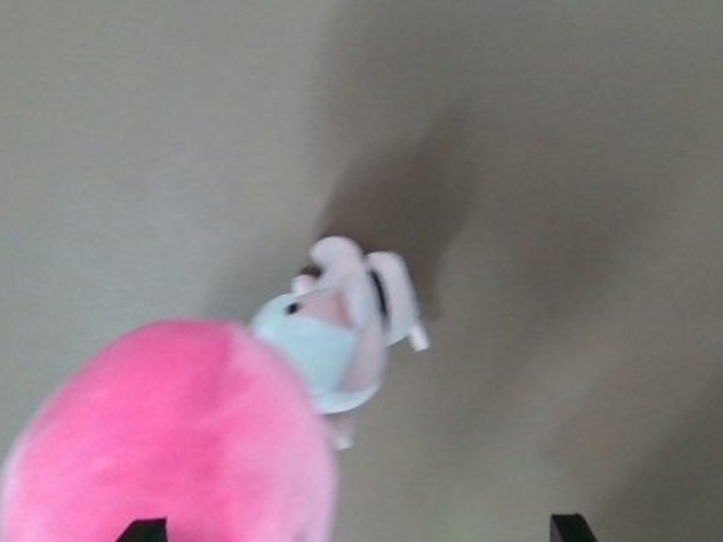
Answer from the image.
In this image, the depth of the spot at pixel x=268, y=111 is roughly 58.0 cm.
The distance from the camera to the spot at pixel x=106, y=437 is 23.0 cm.
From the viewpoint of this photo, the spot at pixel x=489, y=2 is 52.3 cm away.
